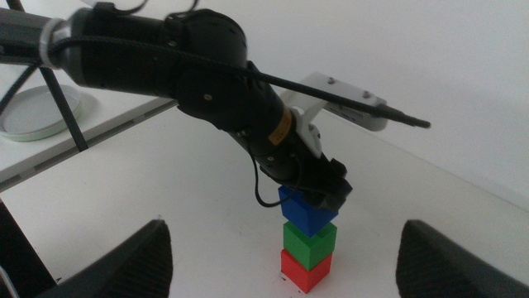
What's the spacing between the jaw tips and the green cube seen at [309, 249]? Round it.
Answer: About 0.35 meters.
